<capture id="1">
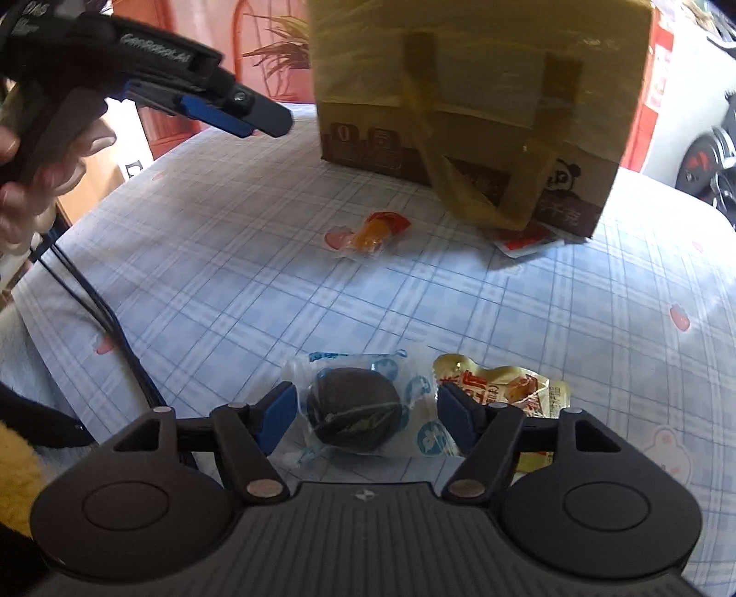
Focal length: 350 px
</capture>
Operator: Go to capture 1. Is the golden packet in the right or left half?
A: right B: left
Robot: A
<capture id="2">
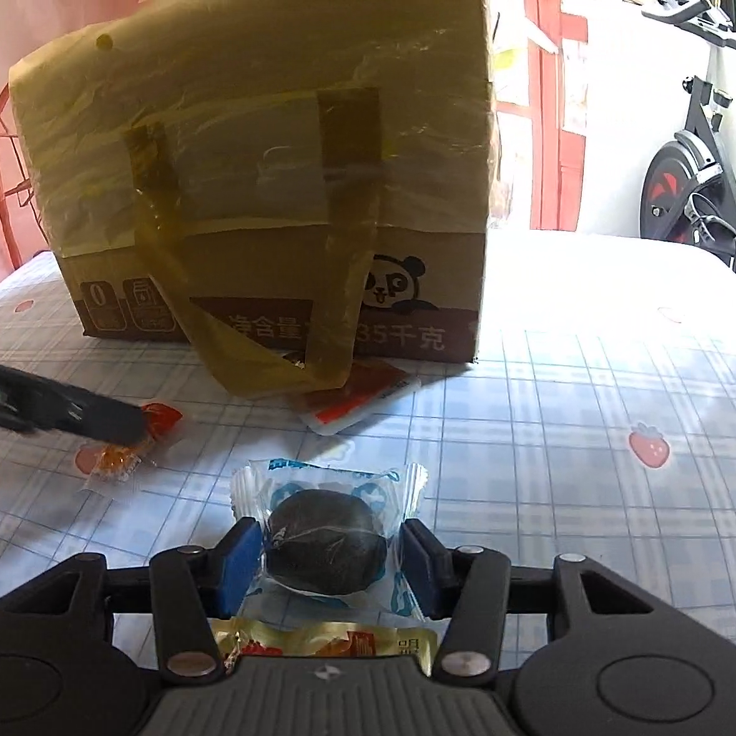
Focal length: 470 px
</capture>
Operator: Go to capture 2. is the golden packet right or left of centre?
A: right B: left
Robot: B
